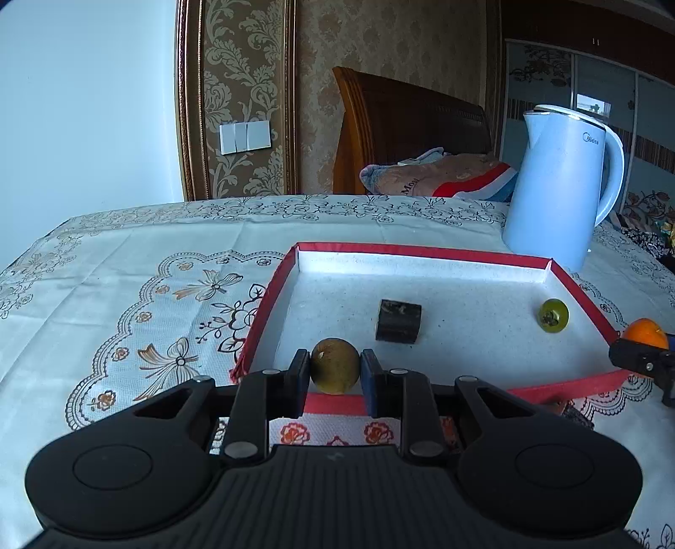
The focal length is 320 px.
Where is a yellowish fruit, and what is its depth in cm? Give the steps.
Pixel: (333, 366)
Endpoints: (333, 394), (335, 338)
Span in pixels = √((335 - 333)² + (394 - 338)²) = 56 px
Actual span ≈ 2.6 cm
Distance from the camera = focal length × actual span / span in pixels = 320 × 2.6 / 56 = 14.9 cm
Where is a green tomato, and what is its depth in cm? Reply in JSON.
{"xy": [554, 315], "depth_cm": 24.5}
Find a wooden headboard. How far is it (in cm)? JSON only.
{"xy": [395, 120], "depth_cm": 125.5}
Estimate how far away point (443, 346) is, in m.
0.250
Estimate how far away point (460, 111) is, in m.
1.800
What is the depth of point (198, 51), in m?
0.622
